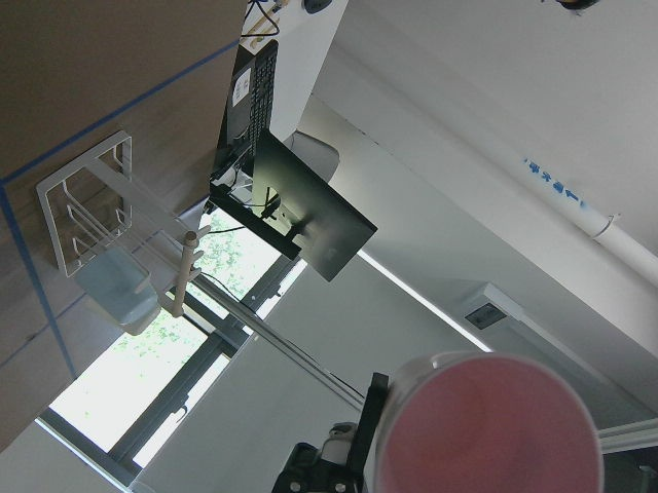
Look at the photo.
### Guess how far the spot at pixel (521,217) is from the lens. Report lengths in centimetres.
approximately 239.2 centimetres

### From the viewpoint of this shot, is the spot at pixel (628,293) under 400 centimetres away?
yes

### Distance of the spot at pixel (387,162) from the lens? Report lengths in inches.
approximately 93.9 inches

